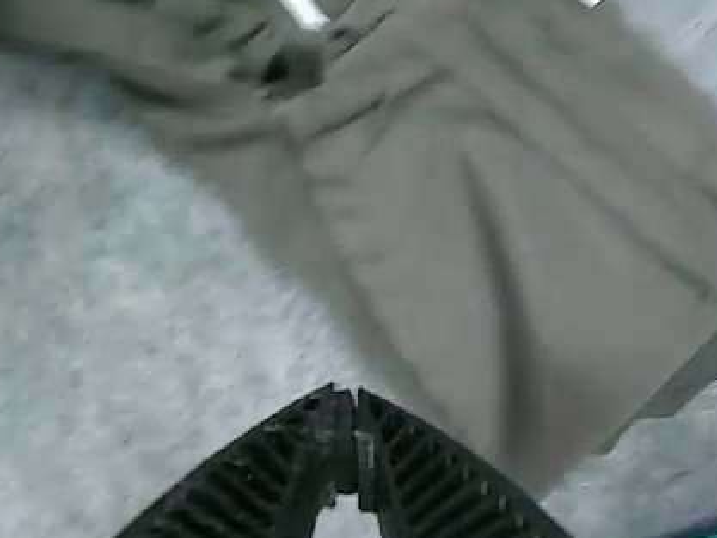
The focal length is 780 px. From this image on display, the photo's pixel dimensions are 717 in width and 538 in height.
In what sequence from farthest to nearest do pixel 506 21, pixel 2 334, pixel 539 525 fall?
pixel 2 334
pixel 506 21
pixel 539 525

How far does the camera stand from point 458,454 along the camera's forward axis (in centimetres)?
11.3

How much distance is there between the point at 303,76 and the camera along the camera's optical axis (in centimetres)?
21.1

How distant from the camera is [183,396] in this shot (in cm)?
24.1

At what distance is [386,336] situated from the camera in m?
0.235

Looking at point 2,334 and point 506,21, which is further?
point 2,334

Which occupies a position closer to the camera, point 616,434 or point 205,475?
point 205,475

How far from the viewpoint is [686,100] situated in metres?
0.212

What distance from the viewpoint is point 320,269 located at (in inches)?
8.98

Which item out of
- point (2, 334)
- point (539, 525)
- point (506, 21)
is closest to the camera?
point (539, 525)

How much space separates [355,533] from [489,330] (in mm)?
84

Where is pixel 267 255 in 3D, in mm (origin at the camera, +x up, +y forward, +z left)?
(4, 227, 26)

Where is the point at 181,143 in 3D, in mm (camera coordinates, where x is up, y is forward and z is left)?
(34, 217, 48)

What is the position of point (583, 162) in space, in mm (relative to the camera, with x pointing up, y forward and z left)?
(30, 218, -63)

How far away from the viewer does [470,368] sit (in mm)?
239

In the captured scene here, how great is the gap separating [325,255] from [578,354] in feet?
0.276

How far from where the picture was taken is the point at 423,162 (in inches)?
8.58

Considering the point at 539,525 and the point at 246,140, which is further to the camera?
the point at 246,140

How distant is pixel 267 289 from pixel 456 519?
138 millimetres

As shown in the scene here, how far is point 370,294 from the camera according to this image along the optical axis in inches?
9.07

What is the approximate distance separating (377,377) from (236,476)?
0.134m

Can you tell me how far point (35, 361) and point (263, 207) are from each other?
0.276 ft

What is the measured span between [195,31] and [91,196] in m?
0.053
